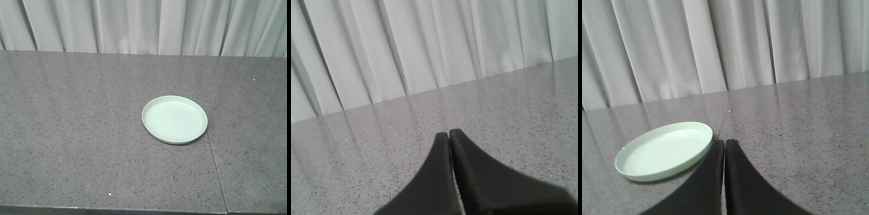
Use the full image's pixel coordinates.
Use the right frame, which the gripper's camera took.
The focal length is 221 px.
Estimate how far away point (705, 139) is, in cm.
45.1
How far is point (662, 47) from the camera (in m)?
0.771
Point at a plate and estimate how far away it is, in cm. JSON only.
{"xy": [665, 150], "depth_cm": 44.6}
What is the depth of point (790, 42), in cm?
74.5
